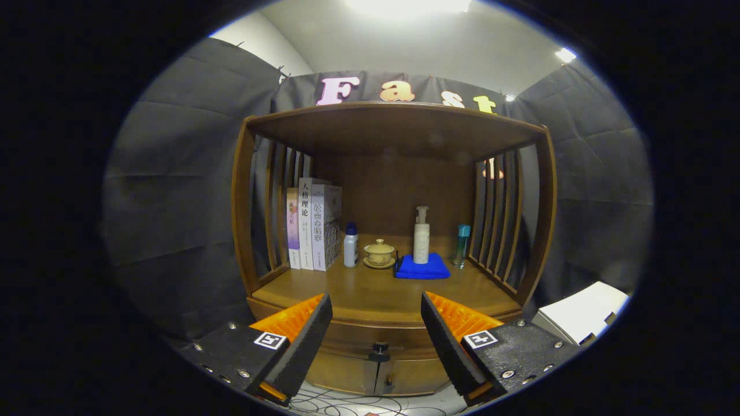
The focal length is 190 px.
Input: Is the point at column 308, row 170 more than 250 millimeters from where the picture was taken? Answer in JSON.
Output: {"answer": true}
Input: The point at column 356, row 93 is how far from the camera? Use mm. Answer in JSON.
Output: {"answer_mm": 1021}
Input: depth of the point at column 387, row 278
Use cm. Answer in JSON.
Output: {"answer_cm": 43.6}
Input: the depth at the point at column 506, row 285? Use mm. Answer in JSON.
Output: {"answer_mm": 318}
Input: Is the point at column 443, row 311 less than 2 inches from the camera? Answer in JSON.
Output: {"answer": false}
